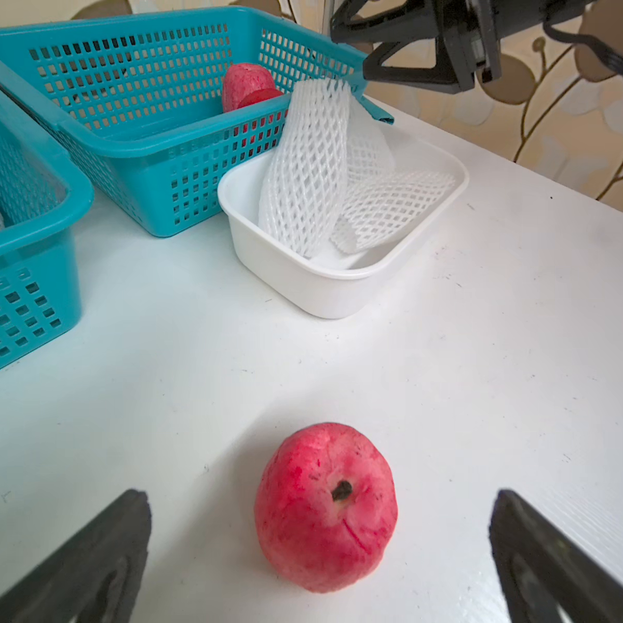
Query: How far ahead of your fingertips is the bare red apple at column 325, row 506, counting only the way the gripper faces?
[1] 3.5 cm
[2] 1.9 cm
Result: 1
